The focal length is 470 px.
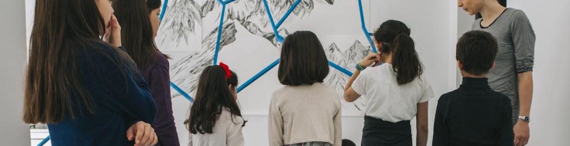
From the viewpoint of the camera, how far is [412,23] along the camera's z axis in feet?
10.3

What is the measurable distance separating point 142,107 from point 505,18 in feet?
4.88

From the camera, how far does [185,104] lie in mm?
3370

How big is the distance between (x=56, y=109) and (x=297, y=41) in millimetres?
1181

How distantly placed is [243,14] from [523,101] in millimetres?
1955

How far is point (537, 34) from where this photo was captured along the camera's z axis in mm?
2420

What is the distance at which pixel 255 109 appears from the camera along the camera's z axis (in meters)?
3.28

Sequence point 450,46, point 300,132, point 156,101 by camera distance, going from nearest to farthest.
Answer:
point 156,101 → point 300,132 → point 450,46

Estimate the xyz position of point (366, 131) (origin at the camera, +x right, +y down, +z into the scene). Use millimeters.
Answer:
(375, 269, 2127)

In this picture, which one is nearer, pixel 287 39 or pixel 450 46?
pixel 287 39

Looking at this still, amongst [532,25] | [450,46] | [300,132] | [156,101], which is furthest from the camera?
[450,46]

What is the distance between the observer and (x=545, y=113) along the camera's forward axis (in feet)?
7.76

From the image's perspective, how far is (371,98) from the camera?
210 centimetres

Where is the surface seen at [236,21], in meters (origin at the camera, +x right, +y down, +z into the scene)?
(-0.34, -0.36, 3.26)

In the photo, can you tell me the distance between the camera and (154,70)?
1.58 metres

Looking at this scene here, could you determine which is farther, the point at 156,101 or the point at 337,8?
the point at 337,8

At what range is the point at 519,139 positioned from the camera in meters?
1.83

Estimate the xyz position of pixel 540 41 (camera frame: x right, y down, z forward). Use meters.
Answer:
(1.32, -0.16, 2.39)

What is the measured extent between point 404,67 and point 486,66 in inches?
16.3

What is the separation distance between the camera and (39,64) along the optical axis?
106 centimetres

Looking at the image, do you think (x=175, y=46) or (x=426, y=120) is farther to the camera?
(x=175, y=46)

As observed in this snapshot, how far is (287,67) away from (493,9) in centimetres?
90

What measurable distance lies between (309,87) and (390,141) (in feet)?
1.42
